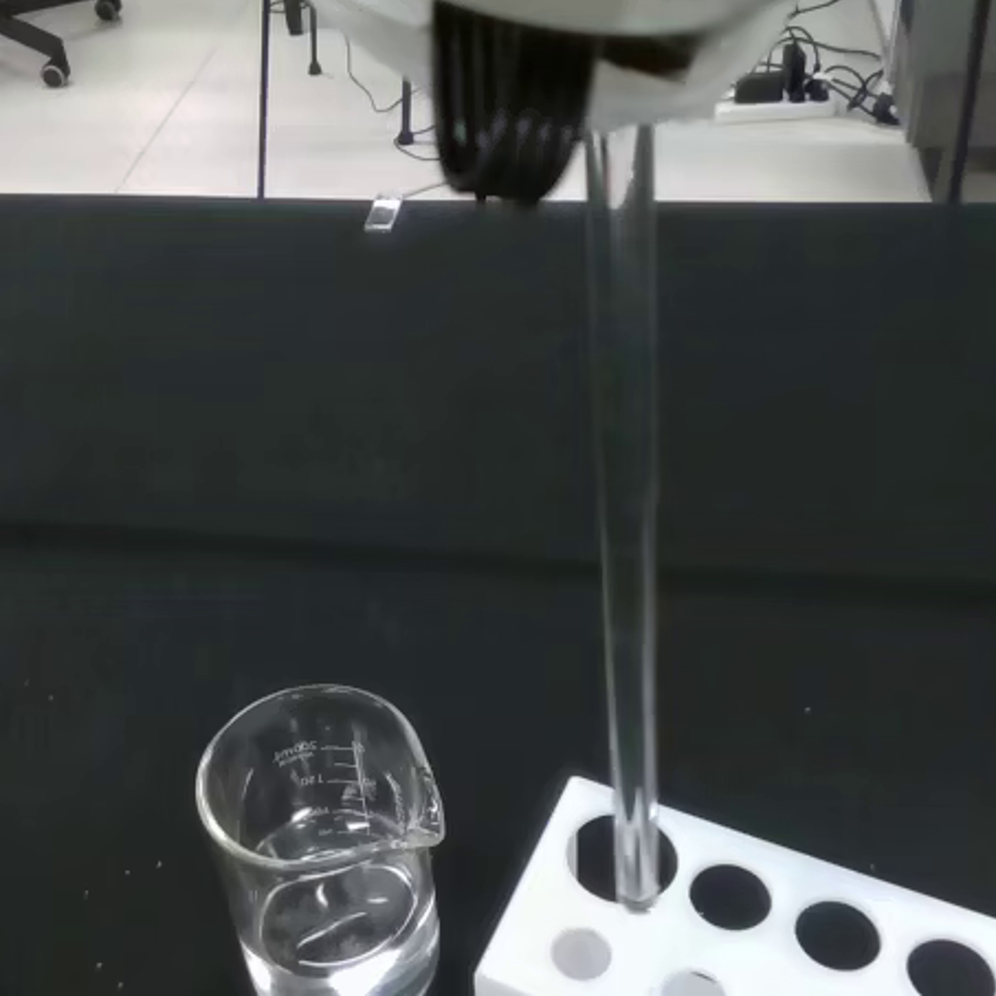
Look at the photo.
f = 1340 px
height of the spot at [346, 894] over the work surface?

Roughly 7.7cm.

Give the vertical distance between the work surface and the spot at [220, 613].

Roughly 0.0cm.

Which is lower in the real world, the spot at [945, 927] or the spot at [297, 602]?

The spot at [297, 602].

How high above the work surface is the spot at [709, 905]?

Roughly 8.7cm.

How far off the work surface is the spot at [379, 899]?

Roughly 6.6cm.

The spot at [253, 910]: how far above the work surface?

Roughly 6.9cm.

